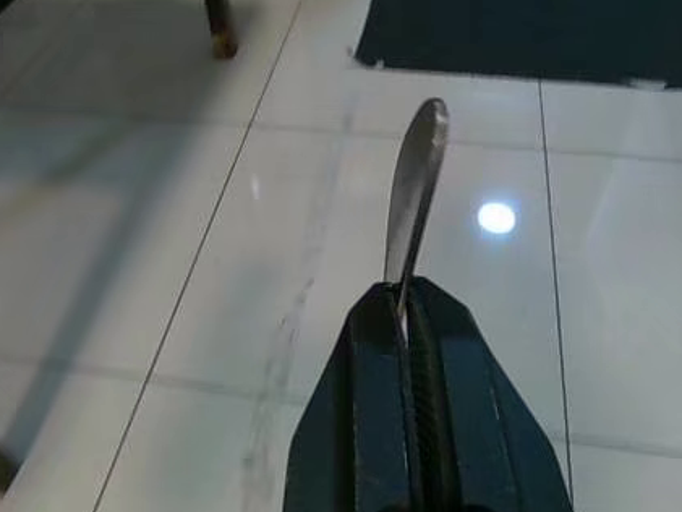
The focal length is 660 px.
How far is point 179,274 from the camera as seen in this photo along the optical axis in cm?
98.8

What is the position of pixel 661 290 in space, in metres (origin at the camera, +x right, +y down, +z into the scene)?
(0.457, 0.049, 0.940)

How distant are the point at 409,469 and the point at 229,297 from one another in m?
0.90

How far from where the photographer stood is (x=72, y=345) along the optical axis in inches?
35.98

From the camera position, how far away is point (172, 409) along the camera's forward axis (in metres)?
0.85

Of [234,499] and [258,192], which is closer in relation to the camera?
[234,499]

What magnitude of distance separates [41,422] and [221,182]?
46.9cm

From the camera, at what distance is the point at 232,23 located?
130.4 centimetres

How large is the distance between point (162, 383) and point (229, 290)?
16.5cm

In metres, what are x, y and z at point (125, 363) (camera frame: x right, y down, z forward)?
(-0.294, 0.146, 0.894)

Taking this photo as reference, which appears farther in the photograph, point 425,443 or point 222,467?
point 222,467

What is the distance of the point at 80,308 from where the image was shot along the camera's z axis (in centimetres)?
95.3

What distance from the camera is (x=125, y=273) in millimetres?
993

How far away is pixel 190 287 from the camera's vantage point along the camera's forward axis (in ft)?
3.19

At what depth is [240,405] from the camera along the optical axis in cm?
85.0

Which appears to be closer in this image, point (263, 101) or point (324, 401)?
point (324, 401)

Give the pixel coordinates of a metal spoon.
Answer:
(418, 185)

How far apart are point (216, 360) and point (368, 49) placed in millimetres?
766
